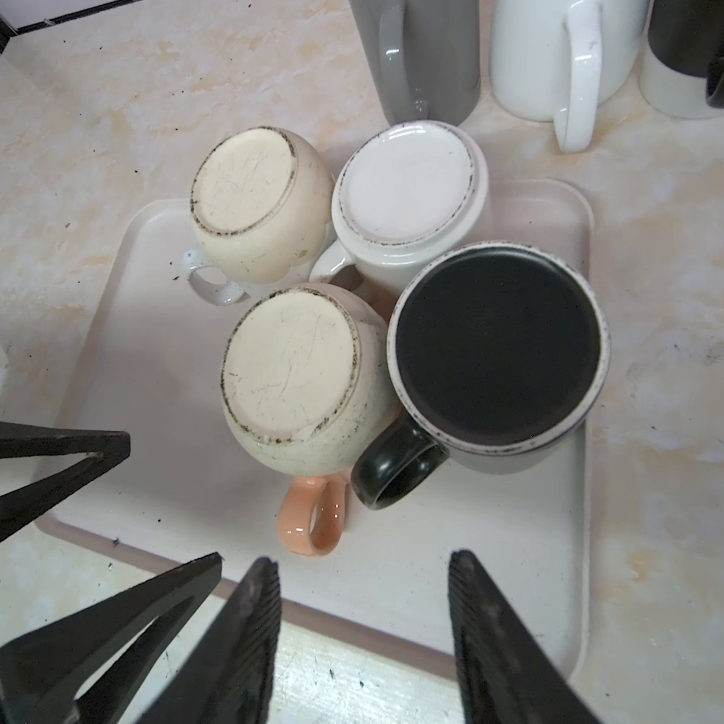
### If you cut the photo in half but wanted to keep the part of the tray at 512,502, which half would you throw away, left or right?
Left

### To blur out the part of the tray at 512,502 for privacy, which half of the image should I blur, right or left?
Right

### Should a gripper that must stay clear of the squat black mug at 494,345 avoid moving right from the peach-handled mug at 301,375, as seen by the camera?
Yes

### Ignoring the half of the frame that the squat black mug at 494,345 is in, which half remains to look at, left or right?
Left

